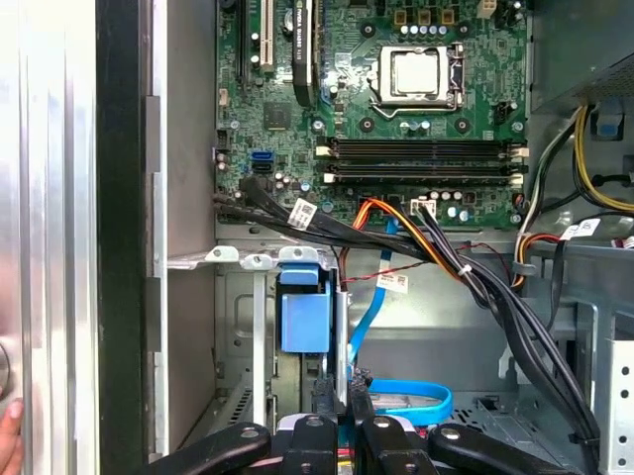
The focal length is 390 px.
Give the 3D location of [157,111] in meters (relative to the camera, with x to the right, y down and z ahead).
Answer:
(-0.066, -0.055, 0.162)

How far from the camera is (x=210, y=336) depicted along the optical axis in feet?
1.03

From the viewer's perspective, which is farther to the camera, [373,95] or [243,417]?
[373,95]

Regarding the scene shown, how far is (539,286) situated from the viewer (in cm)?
27.5

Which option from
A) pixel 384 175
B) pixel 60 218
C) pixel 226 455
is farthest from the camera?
pixel 60 218

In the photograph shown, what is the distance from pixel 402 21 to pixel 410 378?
29.0 cm

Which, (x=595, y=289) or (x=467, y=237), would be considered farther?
(x=467, y=237)

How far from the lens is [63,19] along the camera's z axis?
0.33m

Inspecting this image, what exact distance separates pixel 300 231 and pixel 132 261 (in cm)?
11.5

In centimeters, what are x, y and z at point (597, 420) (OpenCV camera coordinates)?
(12.7, 8.0, 17.5)

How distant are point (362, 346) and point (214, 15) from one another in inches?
11.73

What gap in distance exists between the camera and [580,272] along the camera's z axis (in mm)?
237

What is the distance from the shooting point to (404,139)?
307 mm

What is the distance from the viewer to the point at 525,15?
30.4 cm

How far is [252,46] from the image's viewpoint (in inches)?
12.01

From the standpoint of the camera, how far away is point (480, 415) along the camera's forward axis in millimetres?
307

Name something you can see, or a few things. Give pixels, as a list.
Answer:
- looped blue cable (408, 401)

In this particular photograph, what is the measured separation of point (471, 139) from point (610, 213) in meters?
0.11
